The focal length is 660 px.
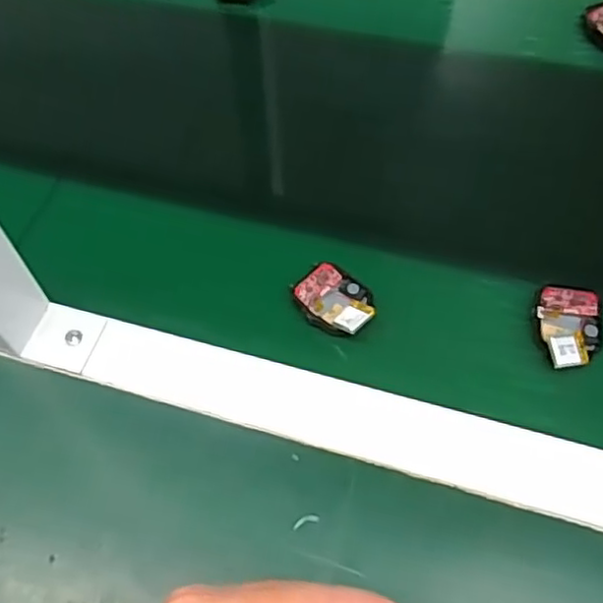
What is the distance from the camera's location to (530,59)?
522 mm

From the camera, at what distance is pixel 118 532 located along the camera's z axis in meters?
0.34

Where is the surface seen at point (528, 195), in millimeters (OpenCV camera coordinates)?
(172, -81, 510)

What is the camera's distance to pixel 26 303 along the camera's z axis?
38.5 cm

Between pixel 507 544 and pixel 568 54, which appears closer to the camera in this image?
pixel 507 544

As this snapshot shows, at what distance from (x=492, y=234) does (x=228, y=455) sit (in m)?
0.28

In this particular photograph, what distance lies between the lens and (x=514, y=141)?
0.51 metres

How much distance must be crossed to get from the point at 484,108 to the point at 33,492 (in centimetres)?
41.9

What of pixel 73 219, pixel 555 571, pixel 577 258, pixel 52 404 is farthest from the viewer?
pixel 577 258

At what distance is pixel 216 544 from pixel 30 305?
0.18 metres

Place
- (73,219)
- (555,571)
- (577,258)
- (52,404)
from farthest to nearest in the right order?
(577,258) > (73,219) > (52,404) > (555,571)

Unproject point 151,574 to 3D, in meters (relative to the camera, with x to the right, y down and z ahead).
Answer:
(-0.075, 0.136, 0.332)

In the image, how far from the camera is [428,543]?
1.114 feet

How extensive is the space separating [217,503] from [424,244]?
0.867 ft

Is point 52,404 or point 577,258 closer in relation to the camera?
point 52,404

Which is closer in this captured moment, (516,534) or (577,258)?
(516,534)

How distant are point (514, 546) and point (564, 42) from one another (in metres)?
0.39

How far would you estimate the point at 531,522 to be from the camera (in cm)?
34.1

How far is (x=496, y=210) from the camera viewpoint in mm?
513

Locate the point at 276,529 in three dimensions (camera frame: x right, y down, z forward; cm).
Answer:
(-1.3, 11.6, 34.2)

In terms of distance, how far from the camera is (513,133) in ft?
1.68

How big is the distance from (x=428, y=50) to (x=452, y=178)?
11.2 centimetres

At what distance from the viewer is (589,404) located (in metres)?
0.38
